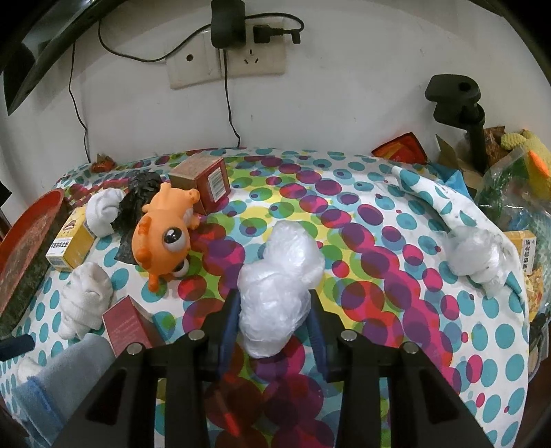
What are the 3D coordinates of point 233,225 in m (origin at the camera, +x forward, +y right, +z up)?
(0.192, -0.035, 0.012)

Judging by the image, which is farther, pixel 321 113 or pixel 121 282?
pixel 321 113

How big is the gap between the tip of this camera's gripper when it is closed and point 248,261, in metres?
0.043

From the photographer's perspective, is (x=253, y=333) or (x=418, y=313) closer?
(x=253, y=333)

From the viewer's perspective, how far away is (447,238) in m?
0.142

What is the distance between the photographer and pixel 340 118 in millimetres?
251

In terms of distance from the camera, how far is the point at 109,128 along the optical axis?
28.3cm

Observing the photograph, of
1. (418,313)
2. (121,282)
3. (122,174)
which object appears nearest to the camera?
(418,313)

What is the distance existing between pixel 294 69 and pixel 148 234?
0.844ft

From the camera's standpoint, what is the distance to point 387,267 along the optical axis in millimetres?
149

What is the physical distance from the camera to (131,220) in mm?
170

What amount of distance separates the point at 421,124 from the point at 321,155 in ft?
0.561

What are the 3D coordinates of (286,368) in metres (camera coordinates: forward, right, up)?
(0.107, 0.009, -0.077)

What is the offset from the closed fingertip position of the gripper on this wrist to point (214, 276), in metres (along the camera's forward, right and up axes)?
(0.026, -0.044, 0.008)

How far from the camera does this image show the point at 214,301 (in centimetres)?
14.1

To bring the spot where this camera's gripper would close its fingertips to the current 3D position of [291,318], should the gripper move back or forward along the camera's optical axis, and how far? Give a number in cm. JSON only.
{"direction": "back", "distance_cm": 3.5}

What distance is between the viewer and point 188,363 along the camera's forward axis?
6.0 centimetres

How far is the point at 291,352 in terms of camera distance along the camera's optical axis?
0.374 feet

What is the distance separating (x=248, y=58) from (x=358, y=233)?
250 millimetres

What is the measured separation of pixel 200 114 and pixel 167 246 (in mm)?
244

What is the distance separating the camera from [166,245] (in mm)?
125

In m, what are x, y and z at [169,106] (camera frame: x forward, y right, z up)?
(0.258, -0.161, 0.208)

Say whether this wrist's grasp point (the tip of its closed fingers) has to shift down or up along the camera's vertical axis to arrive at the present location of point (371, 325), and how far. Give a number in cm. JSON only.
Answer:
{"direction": "down", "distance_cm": 2.1}

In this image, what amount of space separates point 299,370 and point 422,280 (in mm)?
118

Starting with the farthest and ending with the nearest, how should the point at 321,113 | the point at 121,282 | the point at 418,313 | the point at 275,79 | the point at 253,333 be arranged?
1. the point at 321,113
2. the point at 275,79
3. the point at 121,282
4. the point at 418,313
5. the point at 253,333

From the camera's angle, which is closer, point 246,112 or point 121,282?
point 121,282

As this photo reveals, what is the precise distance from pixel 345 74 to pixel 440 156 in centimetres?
20.2
